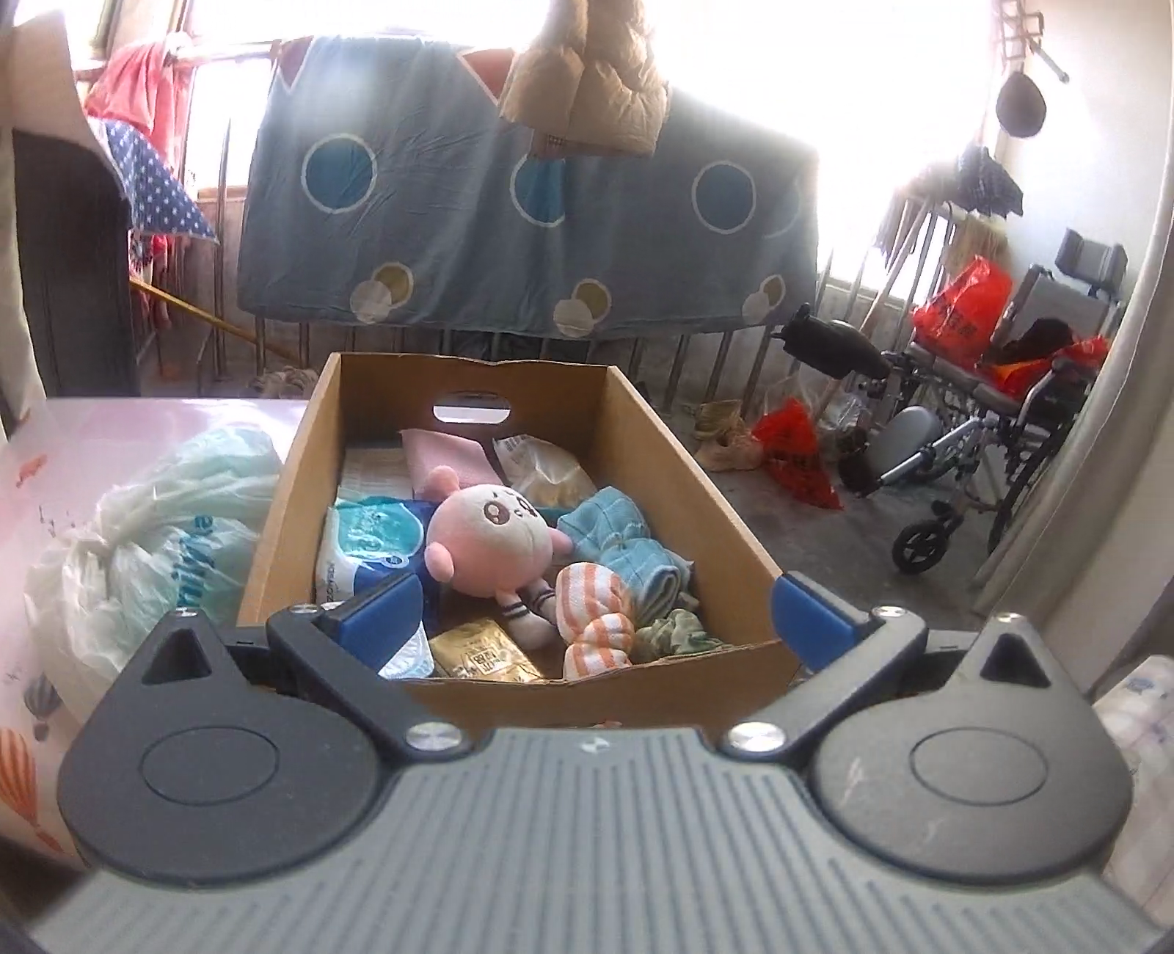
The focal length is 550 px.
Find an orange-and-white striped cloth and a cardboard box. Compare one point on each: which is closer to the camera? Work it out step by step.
Orange-and-white striped cloth: at (593, 604), depth ~ 35.0 cm
Cardboard box: at (585, 409), depth ~ 59.6 cm
Compare the depths: 35.0 < 59.6
Closer to the camera: orange-and-white striped cloth
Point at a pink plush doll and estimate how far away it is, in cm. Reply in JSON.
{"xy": [491, 544], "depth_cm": 36.6}
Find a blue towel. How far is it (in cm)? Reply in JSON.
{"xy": [609, 534], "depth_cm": 44.7}
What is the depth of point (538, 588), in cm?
40.4
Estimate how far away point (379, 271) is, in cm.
138.7
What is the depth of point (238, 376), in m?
1.438
